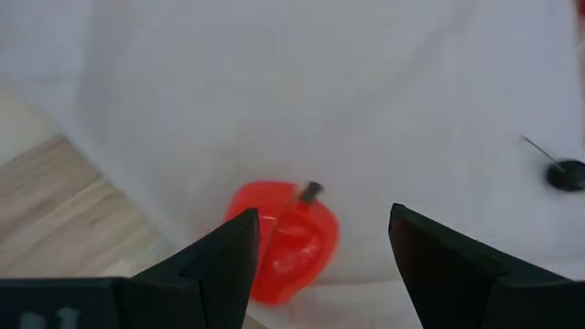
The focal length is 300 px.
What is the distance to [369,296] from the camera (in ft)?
0.61

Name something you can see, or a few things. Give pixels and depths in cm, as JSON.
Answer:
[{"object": "red fruit", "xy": [284, 240], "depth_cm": 14.3}]

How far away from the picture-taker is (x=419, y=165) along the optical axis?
20.6 centimetres

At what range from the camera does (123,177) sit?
175 millimetres

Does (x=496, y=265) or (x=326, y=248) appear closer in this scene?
(x=496, y=265)

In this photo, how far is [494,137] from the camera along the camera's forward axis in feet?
0.72

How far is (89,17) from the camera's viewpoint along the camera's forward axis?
0.18 meters

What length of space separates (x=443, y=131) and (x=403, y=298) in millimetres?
119

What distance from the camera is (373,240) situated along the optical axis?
19.3cm

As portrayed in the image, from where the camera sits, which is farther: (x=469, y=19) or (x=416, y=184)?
(x=469, y=19)

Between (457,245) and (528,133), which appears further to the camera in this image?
(528,133)

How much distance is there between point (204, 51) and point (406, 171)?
6.17 inches

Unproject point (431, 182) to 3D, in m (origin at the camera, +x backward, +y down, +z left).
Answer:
(-0.205, 0.013, -0.097)

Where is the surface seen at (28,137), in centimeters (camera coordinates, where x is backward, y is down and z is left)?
(-17.1, -1.6, 15.2)

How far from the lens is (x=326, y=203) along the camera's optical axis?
0.19 m

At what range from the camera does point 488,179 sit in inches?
8.38

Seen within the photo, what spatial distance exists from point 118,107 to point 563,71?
1.090ft

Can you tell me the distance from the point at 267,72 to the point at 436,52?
0.13 m
